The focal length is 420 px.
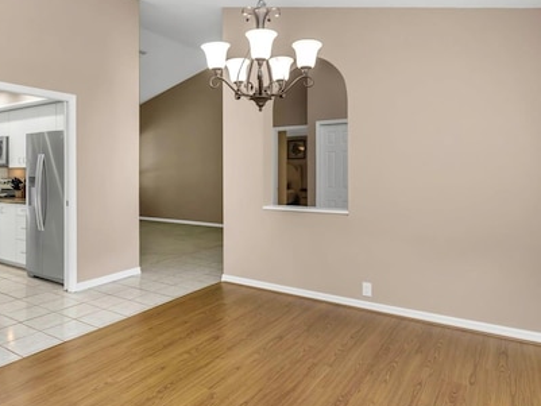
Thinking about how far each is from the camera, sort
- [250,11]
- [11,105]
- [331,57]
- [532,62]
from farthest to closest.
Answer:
[11,105] > [331,57] > [532,62] > [250,11]

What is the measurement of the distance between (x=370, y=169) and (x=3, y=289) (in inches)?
165

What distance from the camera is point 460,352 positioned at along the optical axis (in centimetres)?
350

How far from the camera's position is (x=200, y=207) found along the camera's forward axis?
10.4 m

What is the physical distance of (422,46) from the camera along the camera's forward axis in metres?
3.96

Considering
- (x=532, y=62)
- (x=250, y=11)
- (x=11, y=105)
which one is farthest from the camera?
(x=11, y=105)

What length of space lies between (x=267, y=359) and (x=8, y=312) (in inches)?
101

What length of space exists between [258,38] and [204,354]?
232 cm

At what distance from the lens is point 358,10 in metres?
4.22

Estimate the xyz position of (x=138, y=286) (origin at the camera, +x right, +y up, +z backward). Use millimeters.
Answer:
(-1545, -962, -4886)

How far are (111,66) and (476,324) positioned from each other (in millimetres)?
4630

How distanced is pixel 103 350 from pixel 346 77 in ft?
10.9

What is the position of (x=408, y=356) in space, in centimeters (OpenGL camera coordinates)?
(103, -115, -338)

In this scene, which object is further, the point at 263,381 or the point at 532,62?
the point at 532,62

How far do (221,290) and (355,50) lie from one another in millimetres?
2969

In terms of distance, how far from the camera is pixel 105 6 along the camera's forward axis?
4603 millimetres

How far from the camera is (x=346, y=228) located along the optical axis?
14.5 ft

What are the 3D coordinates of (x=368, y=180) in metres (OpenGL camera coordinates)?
(0.97, 0.24, -4.28)

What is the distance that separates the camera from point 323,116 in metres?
7.14

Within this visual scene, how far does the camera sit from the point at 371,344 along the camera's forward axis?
11.7 ft

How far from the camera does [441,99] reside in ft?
12.9

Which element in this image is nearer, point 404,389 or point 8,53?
point 404,389

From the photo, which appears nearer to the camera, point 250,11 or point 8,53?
point 250,11
